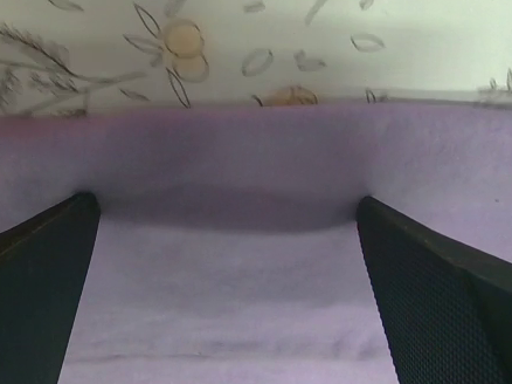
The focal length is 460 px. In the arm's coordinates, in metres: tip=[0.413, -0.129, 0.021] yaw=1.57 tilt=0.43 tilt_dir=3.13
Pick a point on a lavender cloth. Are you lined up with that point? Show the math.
Lavender cloth: at (228, 313)
Going straight down, the gripper lands at: (223, 203)
Error right in the picture ≈ 0.002 m
Error up in the picture ≈ -0.051 m
Picture right, in the arm's axes = (cos(yaw), sin(yaw)) = (cos(1.57), sin(1.57)) = (0.001, 1.000)
Picture up, in the arm's axes = (-sin(yaw), cos(yaw)) = (-1.000, 0.001)
Move = error right × picture right + error up × picture up = 0.002 × (0.001, 1.000) + (-0.051) × (-1.000, 0.001) = (0.051, 0.002) m
New position = tip + move = (0.413, -0.129) + (0.051, 0.002) = (0.464, -0.127) m
Length of the move = √(0.051² + 0.002²) = 0.051 m
Lined up (within 0.02 m)? 0.051 ≥ 0.02, so no
